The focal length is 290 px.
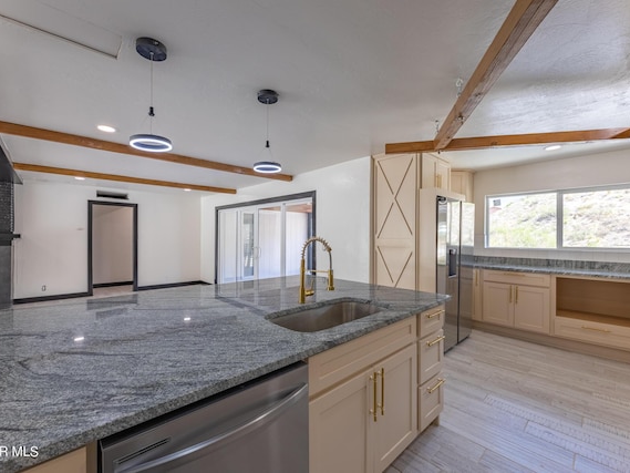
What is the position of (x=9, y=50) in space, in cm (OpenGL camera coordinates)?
(-178, 108, -167)

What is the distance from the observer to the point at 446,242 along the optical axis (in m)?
3.36

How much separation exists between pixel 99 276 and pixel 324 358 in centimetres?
812

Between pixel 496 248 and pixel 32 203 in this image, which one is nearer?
pixel 496 248

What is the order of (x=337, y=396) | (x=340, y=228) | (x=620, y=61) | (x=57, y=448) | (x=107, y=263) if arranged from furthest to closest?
(x=107, y=263), (x=340, y=228), (x=620, y=61), (x=337, y=396), (x=57, y=448)

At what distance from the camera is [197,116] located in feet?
8.61

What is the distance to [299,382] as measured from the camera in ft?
3.73

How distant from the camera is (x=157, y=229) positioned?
279 inches

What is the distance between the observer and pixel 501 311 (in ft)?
12.7

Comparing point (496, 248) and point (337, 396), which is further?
point (496, 248)

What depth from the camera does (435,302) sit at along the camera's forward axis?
6.33 feet

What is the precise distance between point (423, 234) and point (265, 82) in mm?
2428

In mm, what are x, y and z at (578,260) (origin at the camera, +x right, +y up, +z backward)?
(3536, -326, -3824)

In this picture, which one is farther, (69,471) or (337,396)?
(337,396)

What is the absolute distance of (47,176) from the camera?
17.0 ft

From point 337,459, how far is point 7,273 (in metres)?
5.77

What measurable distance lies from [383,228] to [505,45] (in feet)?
8.87

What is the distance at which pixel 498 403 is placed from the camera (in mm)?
2385

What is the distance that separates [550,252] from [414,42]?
3.96 meters

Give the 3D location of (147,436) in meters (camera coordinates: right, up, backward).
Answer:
(-0.45, -0.54, -0.77)

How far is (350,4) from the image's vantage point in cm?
135

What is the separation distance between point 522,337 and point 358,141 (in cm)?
334

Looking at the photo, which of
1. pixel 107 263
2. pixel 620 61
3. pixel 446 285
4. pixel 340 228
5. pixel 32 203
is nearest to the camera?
pixel 620 61
